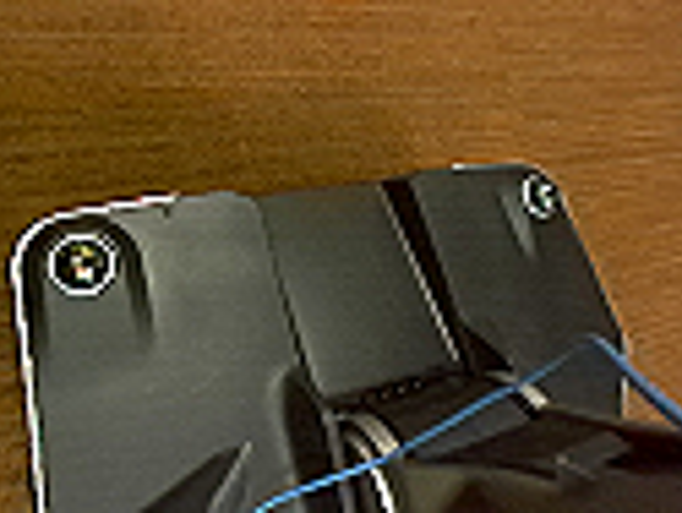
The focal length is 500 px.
1. Tell me the distance from the camera to the spot at [335, 417].
43.2 centimetres
2. In this photo, does the spot at [220, 330] lie less than 20 centimetres from the point the shot was taken from?
no
3. If I'm looking through this camera, how far away is the spot at [242, 308]?
46.7 centimetres
4. Compute the depth of the spot at [482, 291] in camera coordinates.
57.4 centimetres
